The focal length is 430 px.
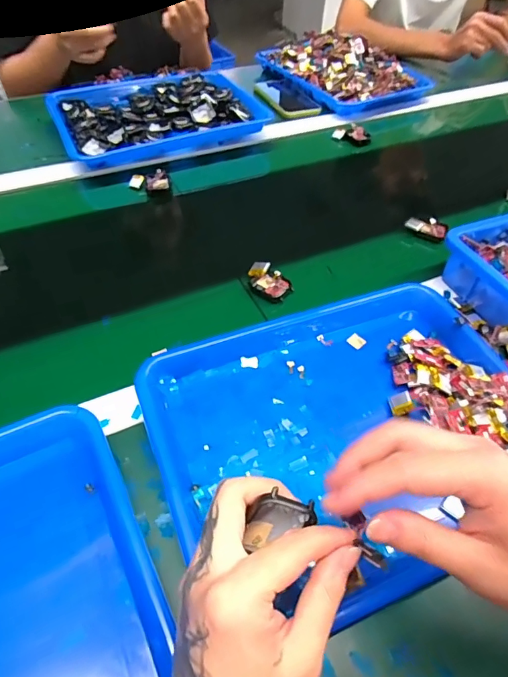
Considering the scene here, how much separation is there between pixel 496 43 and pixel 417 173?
0.381 meters

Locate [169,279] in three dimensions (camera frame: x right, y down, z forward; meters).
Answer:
(-0.235, -0.166, 1.206)

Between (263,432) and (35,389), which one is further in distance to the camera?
(35,389)

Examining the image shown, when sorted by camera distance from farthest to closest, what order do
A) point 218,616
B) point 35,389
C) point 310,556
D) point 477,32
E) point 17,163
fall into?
1. point 35,389
2. point 477,32
3. point 17,163
4. point 310,556
5. point 218,616

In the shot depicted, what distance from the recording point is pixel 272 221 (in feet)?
3.716

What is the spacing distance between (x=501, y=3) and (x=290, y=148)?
2.883ft

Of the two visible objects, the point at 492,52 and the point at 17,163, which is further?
the point at 492,52

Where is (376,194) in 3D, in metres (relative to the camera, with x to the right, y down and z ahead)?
(0.361, -0.424, 1.273)

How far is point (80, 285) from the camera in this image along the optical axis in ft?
3.742

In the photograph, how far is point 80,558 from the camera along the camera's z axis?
31.7cm

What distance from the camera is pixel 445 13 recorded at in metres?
1.118

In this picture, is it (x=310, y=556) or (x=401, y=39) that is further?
(x=401, y=39)

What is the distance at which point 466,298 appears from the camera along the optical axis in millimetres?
491

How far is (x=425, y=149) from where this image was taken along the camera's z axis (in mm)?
1259

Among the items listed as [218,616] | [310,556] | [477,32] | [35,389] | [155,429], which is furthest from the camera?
[35,389]

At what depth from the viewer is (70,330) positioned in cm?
115.7

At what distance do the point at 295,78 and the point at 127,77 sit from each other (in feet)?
1.050

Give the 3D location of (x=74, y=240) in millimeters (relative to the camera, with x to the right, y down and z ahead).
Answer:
(-456, -247, 1095)

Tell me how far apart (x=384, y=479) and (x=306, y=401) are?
0.190 meters

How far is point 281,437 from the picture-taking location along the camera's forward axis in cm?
37.3

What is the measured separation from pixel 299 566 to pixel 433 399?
23.2cm

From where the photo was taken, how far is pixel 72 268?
111.8cm

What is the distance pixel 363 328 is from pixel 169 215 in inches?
30.72
